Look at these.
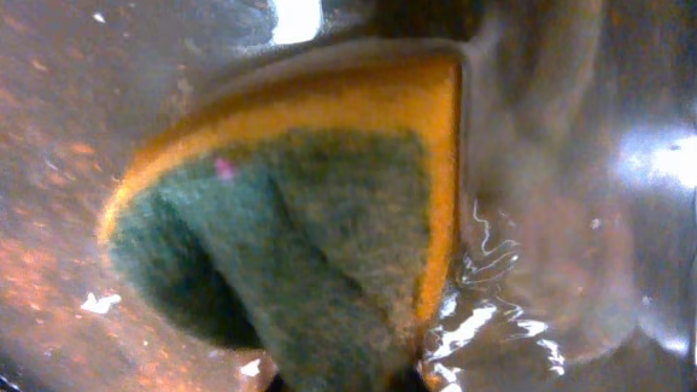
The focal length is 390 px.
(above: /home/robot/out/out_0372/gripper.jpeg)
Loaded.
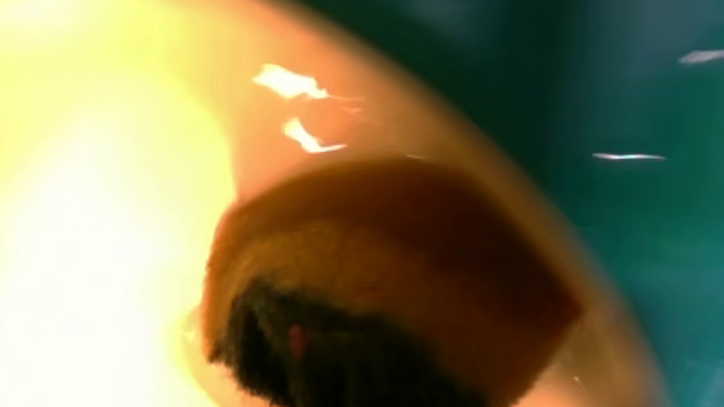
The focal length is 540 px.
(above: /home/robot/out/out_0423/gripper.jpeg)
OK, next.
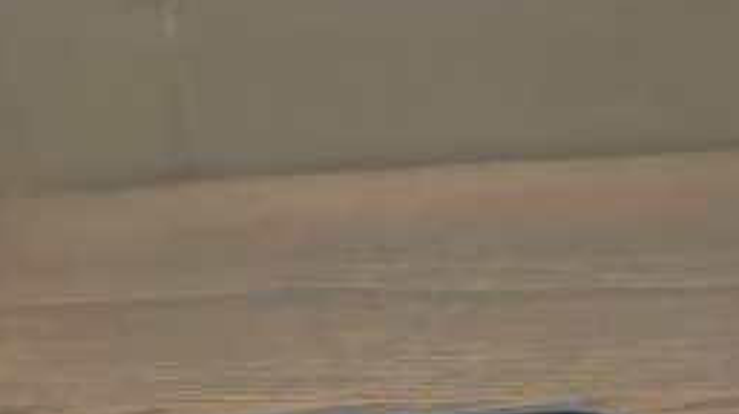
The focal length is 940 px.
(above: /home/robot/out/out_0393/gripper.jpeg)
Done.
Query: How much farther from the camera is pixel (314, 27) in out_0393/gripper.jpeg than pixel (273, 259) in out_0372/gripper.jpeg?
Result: 0.534 meters
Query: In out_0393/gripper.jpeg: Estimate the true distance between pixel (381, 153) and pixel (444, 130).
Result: 0.046 meters
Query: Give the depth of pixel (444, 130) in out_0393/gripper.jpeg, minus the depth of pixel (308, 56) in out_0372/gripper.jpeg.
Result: 0.567 meters
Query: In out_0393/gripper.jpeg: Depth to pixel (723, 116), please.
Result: 0.615 meters
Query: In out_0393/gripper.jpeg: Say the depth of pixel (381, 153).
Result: 0.638 meters
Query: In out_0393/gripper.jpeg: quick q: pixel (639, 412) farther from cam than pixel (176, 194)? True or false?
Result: false
